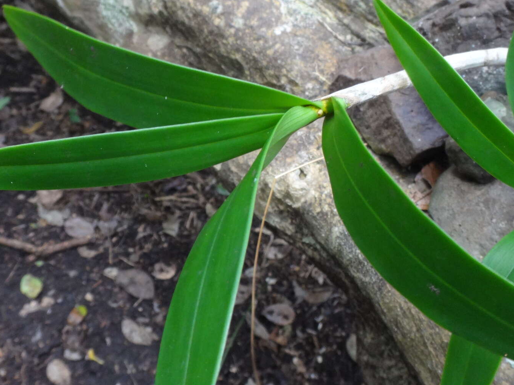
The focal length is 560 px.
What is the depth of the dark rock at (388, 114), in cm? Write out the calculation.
Opposite edges: (351, 54), (420, 162)
Real size ≈ 8.1 cm
Apparent size = √((420 - 351)² + (162 - 54)²) = 128 px
Depth = focal length × real size / apparent size = 560 × 8.1 / 128 = 35.4 cm
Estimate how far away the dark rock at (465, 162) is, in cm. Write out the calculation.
Opposite edges: (446, 139), (492, 182)
Real size ≈ 3.7 cm
Apparent size = √((492 - 446)² + (182 - 139)²) = 63 px
Depth = focal length × real size / apparent size = 560 × 3.7 / 63 = 32.9 cm
